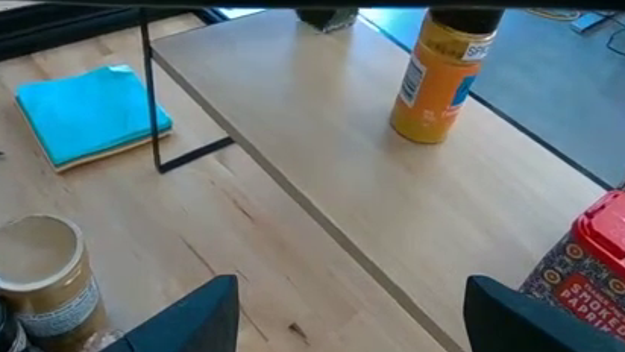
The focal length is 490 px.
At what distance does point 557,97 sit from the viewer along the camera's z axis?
7.539 feet

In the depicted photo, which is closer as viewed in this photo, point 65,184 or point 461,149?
point 461,149

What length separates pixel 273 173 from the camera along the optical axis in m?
0.33

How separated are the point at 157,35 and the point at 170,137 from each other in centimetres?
20.9

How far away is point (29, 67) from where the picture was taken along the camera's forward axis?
1.946 ft

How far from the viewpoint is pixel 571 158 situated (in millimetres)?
1988

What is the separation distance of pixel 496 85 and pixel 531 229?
6.991 ft

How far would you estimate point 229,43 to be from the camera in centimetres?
42.4

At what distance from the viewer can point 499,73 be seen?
7.779 ft

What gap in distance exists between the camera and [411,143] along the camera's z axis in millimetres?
372

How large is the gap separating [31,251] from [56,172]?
0.21 metres

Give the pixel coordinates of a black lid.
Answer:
[467, 18]

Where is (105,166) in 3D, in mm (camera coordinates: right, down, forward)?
(-212, -10, 503)

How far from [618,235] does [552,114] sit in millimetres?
2193

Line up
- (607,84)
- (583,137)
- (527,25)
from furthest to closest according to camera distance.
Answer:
1. (527,25)
2. (607,84)
3. (583,137)

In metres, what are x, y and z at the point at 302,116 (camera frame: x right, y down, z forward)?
(-0.007, -0.044, 0.372)

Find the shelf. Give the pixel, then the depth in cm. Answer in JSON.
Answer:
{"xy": [422, 225], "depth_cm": 31.4}

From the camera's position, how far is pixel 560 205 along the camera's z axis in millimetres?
347

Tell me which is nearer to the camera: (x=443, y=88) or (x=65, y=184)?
(x=443, y=88)
